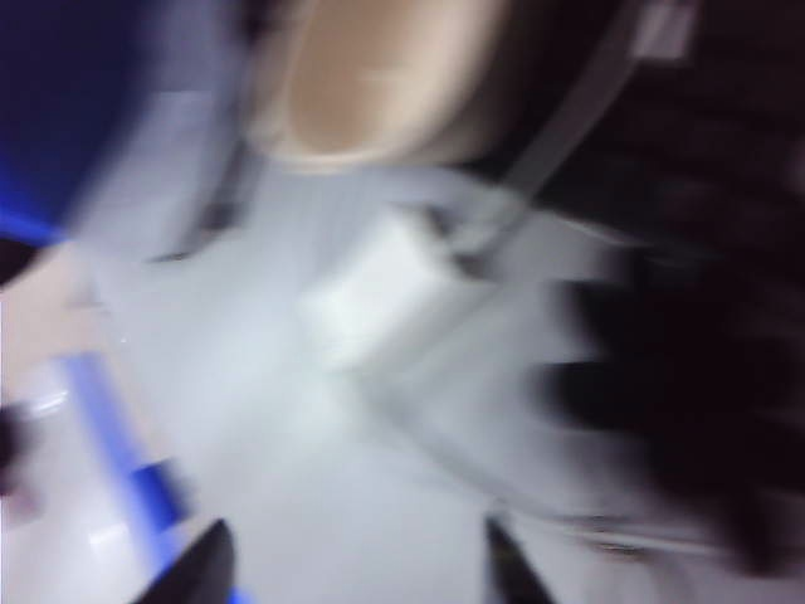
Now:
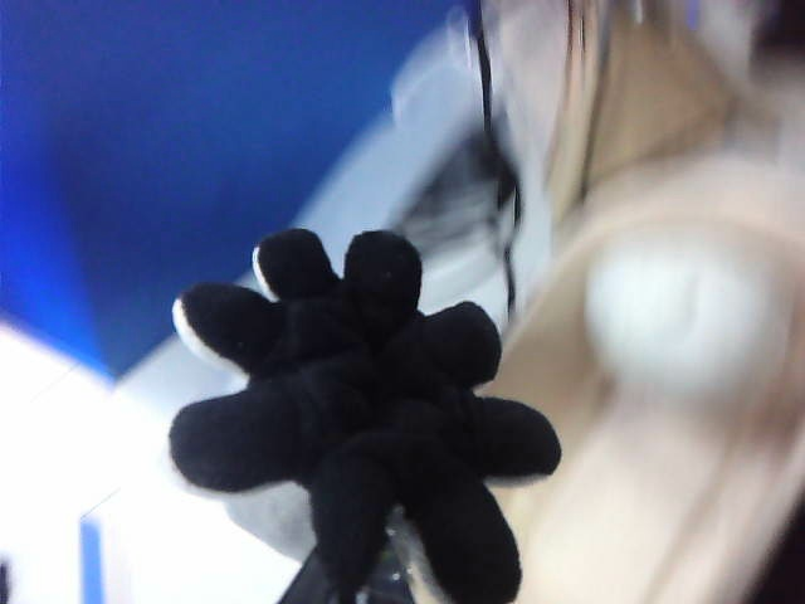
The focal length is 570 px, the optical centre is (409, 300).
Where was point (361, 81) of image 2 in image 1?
out of view
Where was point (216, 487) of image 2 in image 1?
moved
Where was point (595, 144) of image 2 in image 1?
out of view
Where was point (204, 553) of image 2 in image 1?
[166, 314]
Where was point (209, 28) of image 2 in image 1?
out of view
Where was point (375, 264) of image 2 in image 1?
moved
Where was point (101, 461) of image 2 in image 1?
[64, 303]
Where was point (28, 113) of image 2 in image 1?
out of view
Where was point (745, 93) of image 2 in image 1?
out of view
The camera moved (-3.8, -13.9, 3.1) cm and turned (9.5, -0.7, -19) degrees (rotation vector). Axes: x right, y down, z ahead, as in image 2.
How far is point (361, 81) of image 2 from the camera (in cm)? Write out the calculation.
Match in image 1: out of view, so can't triangulate
Depth ≈ 43.2 cm
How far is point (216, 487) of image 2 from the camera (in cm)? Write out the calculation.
Match in image 1: it moved, so can't triangulate
Depth ≈ 9.0 cm
